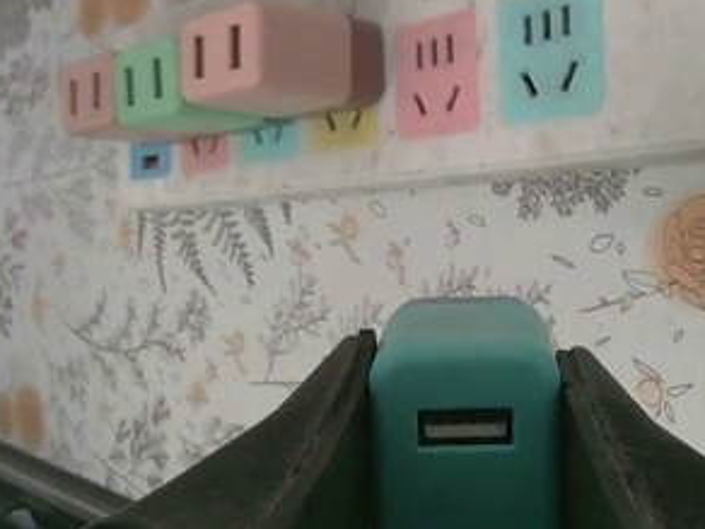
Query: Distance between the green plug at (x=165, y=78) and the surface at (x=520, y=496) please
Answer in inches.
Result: approx. 9.3 in
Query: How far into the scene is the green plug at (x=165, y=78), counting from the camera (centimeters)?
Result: approx. 29.6 cm
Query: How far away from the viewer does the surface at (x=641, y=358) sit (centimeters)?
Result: approx. 25.5 cm
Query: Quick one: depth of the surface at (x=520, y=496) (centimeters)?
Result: approx. 8.5 cm
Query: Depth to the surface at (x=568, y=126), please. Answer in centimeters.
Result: approx. 23.4 cm
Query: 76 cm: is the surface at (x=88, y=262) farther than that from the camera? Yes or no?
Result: no
